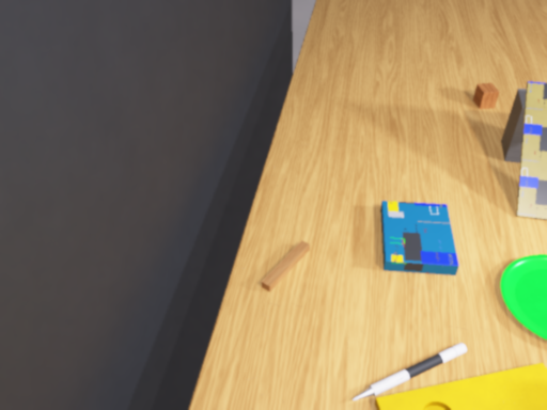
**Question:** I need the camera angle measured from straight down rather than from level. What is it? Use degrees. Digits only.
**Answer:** 48

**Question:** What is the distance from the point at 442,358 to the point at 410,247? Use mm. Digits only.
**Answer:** 156

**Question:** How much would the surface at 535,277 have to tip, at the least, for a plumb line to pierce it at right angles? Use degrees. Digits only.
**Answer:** 0

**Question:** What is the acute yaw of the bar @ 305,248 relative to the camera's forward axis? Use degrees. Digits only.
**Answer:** 39

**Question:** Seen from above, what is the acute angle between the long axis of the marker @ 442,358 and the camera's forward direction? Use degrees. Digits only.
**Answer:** 67

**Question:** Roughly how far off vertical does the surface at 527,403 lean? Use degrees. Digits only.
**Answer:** 90

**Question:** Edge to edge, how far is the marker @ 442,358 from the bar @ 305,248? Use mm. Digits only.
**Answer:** 168

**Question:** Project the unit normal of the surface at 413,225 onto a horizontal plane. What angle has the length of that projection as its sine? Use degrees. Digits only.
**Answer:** 0

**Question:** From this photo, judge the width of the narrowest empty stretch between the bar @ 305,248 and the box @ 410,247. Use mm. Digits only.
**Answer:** 97

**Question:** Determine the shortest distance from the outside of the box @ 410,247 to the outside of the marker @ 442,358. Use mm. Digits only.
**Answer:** 104

